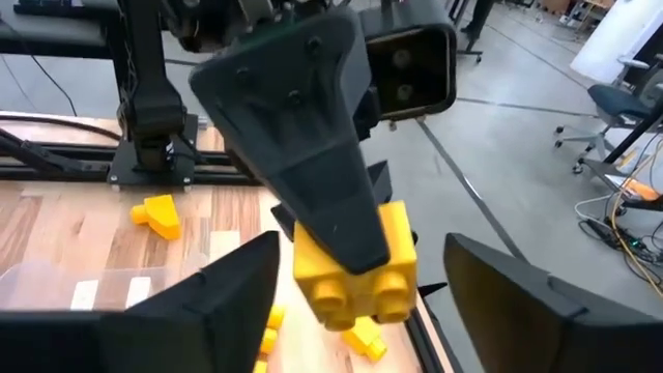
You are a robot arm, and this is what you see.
How far back from the lens is point x=586, y=108?
A) 4.19 meters
B) 2.88 meters
C) 6.08 meters
D) 1.99 meters
Answer:
A) 4.19 meters
the depth at point x=472, y=146?
A) 1.38 meters
B) 2.76 meters
Answer:
B) 2.76 meters
Estimate how far from the lens point x=344, y=146 is.
A) 0.05 meters
B) 0.10 meters
C) 0.01 meters
D) 0.02 meters
Answer:
B) 0.10 meters
